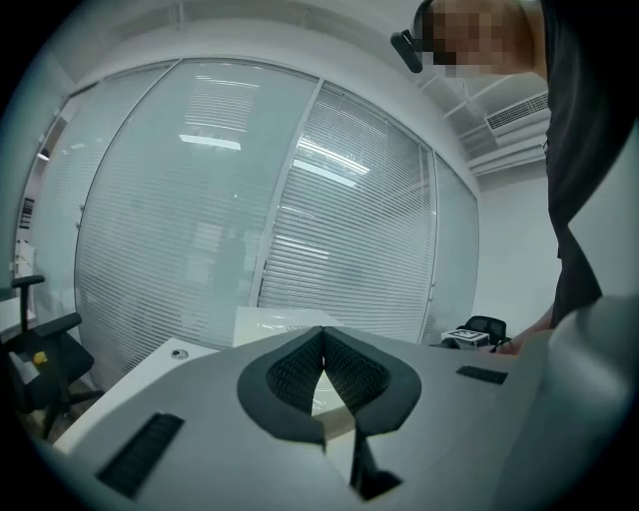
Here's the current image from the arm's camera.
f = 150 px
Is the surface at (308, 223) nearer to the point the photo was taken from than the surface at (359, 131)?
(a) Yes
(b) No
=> a
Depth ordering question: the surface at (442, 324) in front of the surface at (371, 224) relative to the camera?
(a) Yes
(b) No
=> b
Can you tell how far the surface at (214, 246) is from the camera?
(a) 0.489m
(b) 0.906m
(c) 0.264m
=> a
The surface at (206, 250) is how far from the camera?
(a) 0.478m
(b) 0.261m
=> a
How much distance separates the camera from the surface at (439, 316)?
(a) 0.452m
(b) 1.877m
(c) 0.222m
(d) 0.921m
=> d
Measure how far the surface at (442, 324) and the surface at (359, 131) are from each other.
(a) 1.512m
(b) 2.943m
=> a
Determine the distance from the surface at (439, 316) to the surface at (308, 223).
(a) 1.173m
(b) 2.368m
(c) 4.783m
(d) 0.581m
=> a
